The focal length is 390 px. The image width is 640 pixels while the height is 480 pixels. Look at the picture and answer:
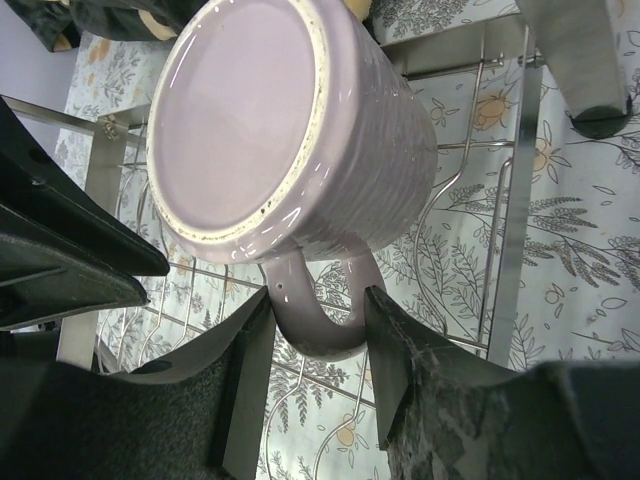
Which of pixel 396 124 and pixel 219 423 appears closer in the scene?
pixel 219 423

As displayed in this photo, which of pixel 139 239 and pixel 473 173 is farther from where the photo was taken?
pixel 473 173

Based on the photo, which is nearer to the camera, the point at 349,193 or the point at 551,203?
the point at 349,193

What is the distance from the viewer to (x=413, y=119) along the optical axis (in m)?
0.147

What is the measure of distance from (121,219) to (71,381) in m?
0.490

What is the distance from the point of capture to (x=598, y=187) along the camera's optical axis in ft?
0.579

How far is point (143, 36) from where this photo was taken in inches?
15.94

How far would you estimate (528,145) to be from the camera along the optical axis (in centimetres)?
19.7

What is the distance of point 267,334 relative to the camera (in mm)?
122

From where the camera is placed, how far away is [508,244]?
198mm

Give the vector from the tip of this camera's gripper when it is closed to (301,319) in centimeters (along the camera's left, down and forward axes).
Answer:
(0.7, 0.6, -2.0)

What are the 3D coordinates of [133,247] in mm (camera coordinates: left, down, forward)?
(90, 1, 185)

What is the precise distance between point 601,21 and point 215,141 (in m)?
0.134

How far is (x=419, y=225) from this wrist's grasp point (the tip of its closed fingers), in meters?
0.100

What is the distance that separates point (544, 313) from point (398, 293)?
0.078 meters

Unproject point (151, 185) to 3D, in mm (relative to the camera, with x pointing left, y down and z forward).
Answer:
(67, -23, 152)

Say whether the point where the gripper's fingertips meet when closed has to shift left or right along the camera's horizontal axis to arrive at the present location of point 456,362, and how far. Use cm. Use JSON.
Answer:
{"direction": "right", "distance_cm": 2.7}

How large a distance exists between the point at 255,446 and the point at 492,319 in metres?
0.143

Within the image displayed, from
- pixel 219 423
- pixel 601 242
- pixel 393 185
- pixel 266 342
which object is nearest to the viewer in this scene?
pixel 219 423

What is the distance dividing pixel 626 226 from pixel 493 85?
9.8cm

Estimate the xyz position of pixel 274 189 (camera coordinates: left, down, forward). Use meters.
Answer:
(0.015, -0.016, 0.117)

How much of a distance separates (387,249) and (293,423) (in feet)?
0.458

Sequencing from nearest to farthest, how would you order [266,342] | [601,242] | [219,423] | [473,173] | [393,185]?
[219,423]
[266,342]
[393,185]
[601,242]
[473,173]

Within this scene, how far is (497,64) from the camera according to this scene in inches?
8.31

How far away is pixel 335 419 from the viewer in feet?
0.823

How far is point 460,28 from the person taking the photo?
0.213 m

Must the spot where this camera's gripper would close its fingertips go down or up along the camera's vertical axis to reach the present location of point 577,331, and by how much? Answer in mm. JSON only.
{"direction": "down", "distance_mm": 21}
